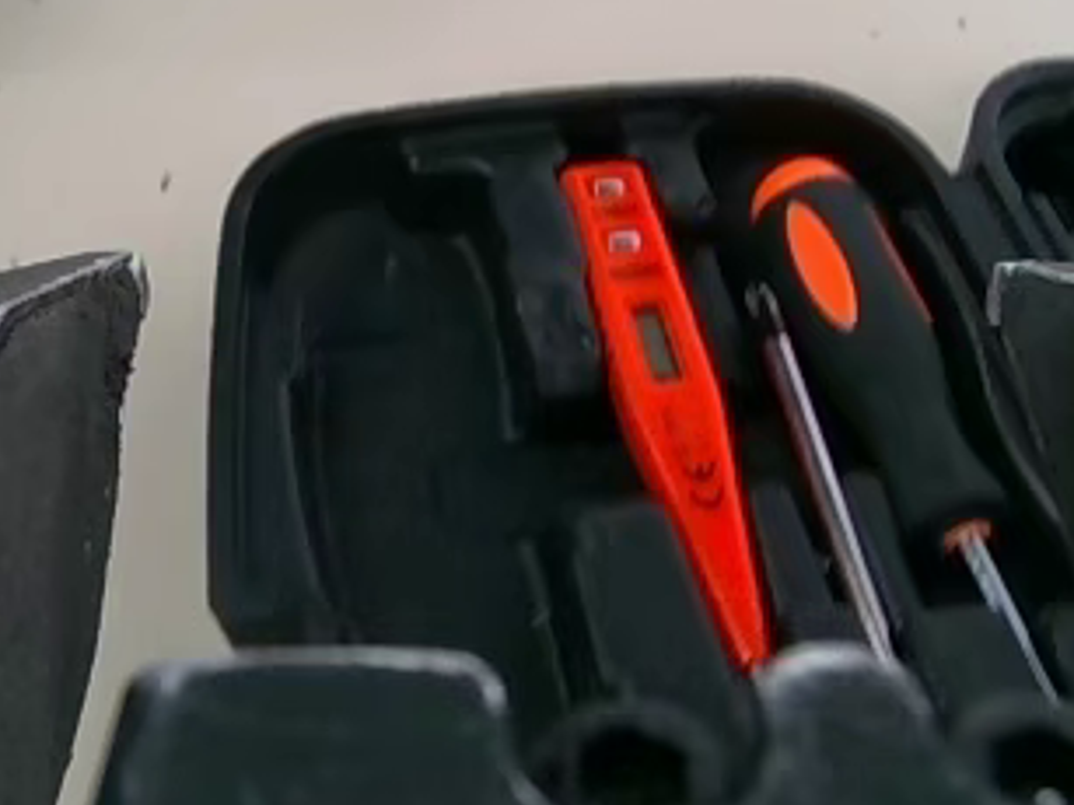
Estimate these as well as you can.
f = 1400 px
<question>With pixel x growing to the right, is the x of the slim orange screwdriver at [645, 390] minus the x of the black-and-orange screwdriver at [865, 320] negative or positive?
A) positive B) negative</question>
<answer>B) negative</answer>
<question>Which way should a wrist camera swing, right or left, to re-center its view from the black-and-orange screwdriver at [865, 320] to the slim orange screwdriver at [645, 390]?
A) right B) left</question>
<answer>B) left</answer>
